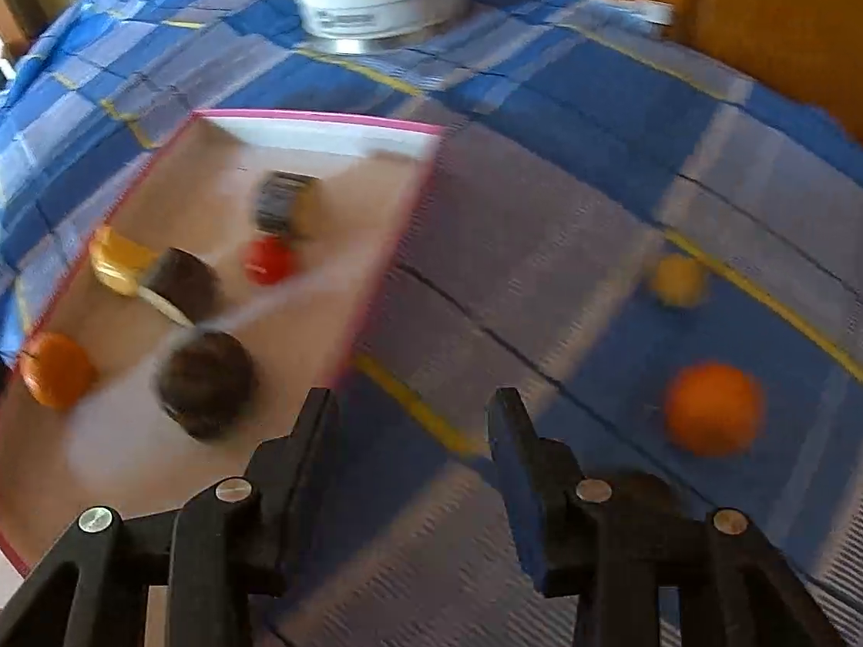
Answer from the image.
> First claim: the small orange seen at [715, 404] is closer to the camera than the cherry tomato seen at [270, 259]. Second claim: the cherry tomato seen at [270, 259] is closer to the camera than the small orange seen at [715, 404]. Which should be accepted, the first claim or the second claim?
the first claim
> If you ran a tape measure from the lens to each object, which of the cherry tomato seen at [270, 259] or the small orange seen at [715, 404] would give the smaller reading?
the small orange
> If this image had been mistakenly mirrored left-to-right, on which side of the small orange seen at [715, 404] would the dark rough fruit seen at [206, 380] appear, left or right?
right
> Which is nearer the left edge of the frame, the small orange seen at [715, 404] or the dark rough fruit seen at [206, 380]?
the dark rough fruit
